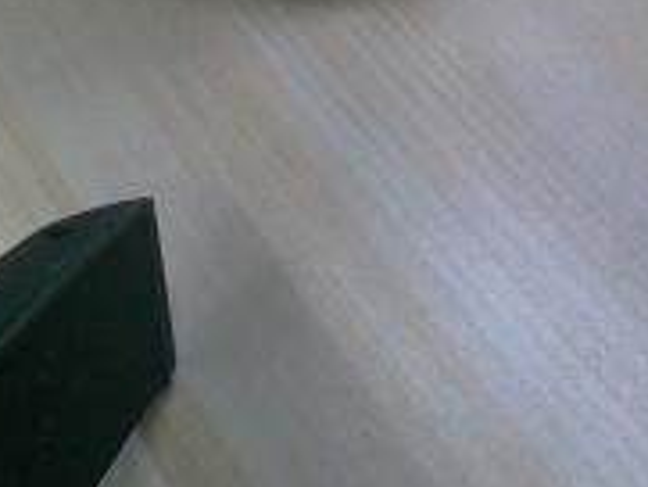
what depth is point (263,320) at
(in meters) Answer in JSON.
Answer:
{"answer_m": 0.14}
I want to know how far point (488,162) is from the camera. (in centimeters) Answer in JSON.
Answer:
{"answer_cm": 15}
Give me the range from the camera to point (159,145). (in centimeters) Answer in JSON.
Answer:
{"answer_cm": 16}
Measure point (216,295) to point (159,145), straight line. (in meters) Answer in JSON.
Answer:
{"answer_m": 0.03}
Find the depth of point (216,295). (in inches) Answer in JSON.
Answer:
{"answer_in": 6}
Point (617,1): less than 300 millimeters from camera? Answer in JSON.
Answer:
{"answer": true}
